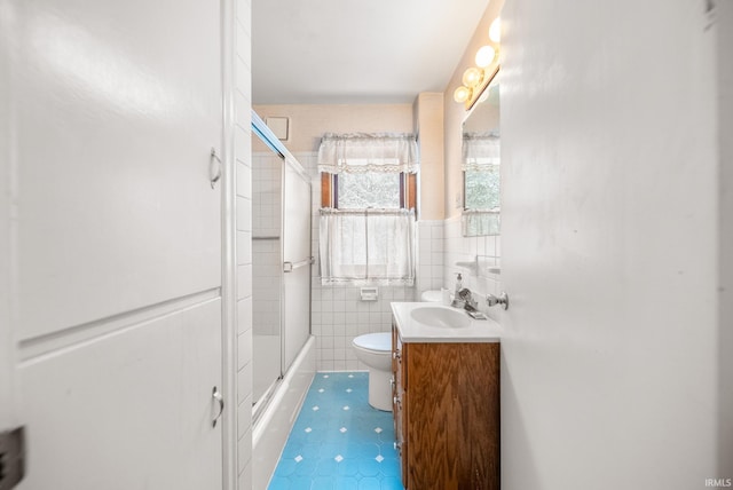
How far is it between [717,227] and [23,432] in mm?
857

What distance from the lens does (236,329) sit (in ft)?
2.79

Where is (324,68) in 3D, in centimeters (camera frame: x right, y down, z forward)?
(-31, -133, 212)

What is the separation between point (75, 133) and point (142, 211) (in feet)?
0.47

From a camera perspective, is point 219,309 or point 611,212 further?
point 219,309

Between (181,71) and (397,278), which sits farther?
(397,278)

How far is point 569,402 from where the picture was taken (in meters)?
0.63

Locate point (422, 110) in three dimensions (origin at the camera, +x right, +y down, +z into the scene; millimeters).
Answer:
(472, -1145, 2396)

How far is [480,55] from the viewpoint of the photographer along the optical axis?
149 cm

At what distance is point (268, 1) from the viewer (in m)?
1.56

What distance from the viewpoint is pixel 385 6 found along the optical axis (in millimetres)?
1577

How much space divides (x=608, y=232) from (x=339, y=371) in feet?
8.11

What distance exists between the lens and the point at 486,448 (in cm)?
110

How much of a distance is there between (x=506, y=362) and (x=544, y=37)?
100 cm

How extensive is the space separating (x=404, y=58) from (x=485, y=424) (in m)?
2.23

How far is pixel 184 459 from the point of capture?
609mm

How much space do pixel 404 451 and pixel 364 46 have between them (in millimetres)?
2333

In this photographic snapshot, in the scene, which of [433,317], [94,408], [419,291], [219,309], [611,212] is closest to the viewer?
[94,408]

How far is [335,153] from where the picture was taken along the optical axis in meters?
2.54

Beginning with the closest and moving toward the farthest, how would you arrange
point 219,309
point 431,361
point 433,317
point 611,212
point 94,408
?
point 94,408
point 611,212
point 219,309
point 431,361
point 433,317

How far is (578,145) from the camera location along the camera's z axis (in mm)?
593

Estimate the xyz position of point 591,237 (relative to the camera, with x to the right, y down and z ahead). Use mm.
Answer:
(444, -15, 556)

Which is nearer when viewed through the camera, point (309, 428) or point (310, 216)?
point (309, 428)
